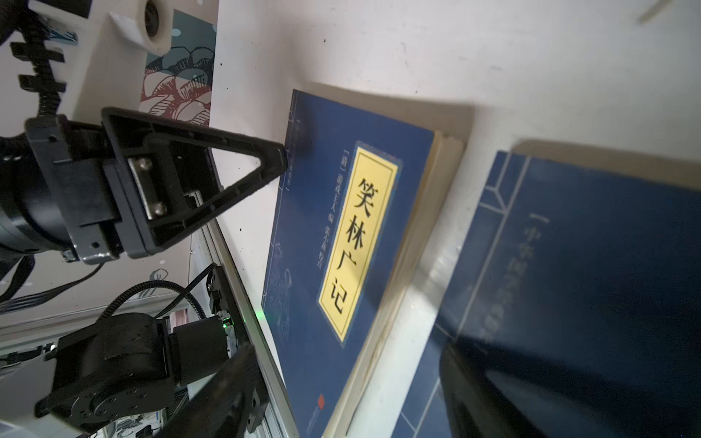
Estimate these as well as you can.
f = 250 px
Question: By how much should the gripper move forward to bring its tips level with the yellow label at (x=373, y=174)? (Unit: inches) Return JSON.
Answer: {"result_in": 1.8}

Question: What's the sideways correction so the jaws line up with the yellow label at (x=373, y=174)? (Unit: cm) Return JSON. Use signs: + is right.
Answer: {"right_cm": 1.3}

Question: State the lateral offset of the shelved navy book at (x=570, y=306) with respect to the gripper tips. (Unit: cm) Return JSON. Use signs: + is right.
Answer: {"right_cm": 6.3}

